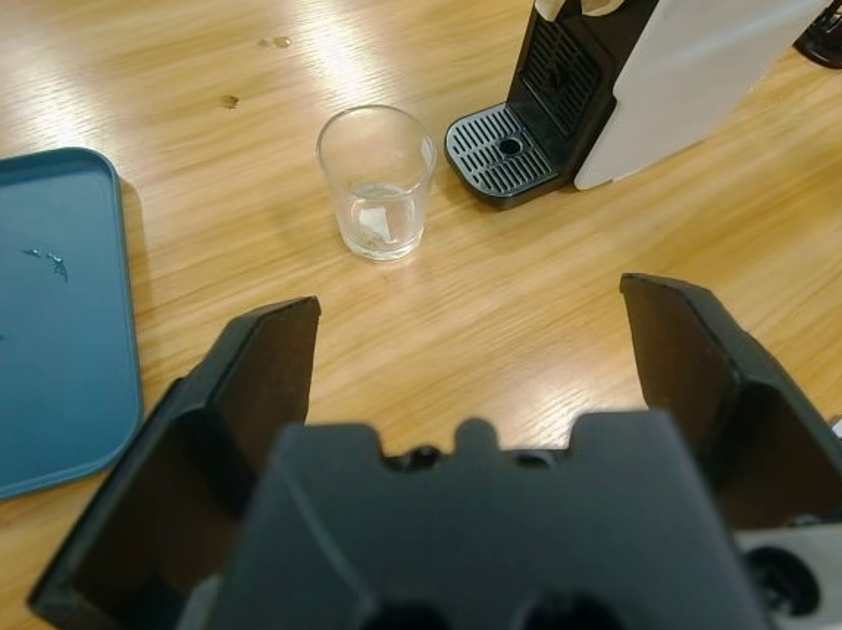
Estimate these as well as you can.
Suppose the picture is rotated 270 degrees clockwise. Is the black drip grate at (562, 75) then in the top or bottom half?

top

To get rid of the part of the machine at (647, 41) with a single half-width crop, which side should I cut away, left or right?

right

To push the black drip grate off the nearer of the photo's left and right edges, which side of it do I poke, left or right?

left

